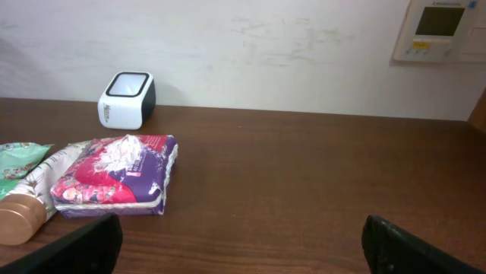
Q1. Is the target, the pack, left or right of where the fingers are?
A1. left

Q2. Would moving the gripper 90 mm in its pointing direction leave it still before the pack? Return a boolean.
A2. true

